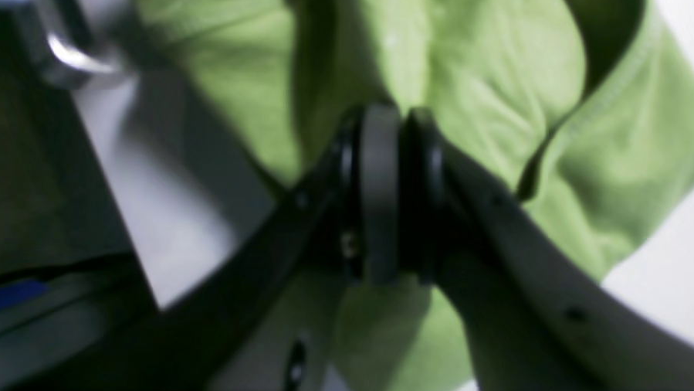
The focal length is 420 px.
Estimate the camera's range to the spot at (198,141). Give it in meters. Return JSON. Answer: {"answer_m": 0.19}
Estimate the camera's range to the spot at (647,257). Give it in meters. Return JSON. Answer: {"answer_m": 0.18}
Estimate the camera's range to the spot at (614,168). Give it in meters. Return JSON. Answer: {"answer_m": 0.15}
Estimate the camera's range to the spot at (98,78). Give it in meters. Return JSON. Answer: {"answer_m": 0.19}
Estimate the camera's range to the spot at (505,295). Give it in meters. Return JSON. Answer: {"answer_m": 0.06}
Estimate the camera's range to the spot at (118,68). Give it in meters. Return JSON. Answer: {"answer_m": 0.19}
